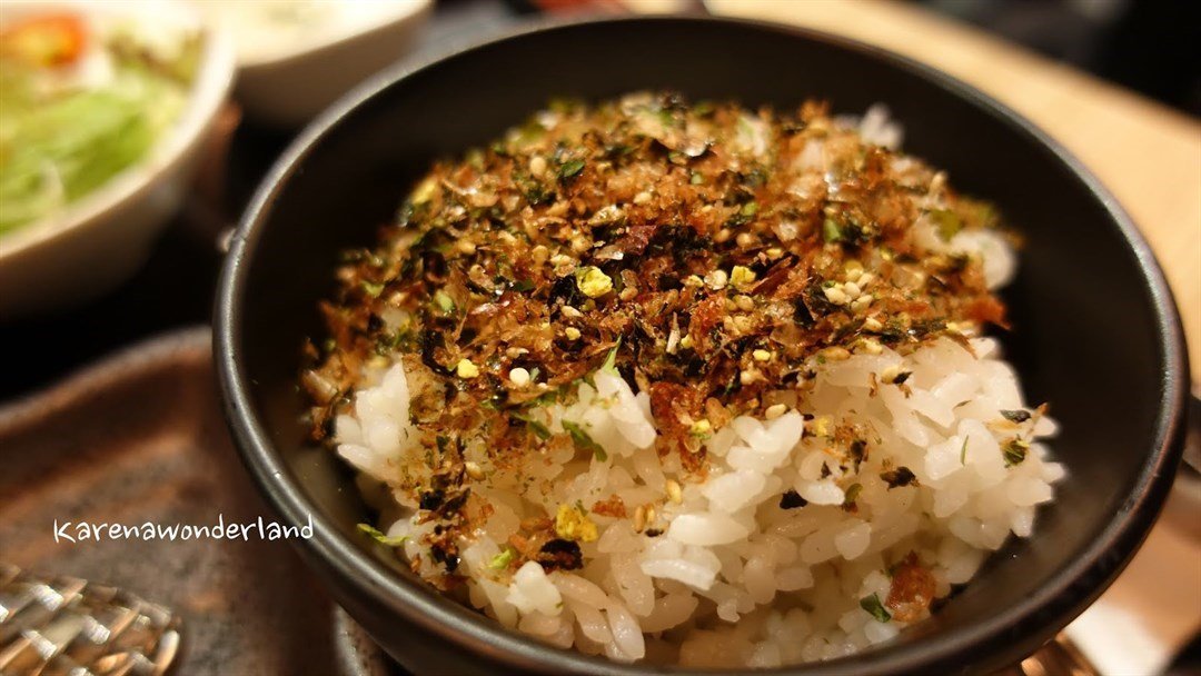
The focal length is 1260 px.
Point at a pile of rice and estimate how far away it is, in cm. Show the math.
Position in the image: (748, 499)
Endpoints: (406, 554), (1049, 457)
Span in the image = sqrt((1049 - 406)**2 + (554 - 457)**2) = 650 px
Actual span ~ 8.0 cm
Depth = focal length * actual span / span in the image = 1260 * 8.0 / 650 = 15.5 cm
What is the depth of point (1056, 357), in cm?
18.4
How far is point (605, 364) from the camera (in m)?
0.15
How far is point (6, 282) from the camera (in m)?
0.21
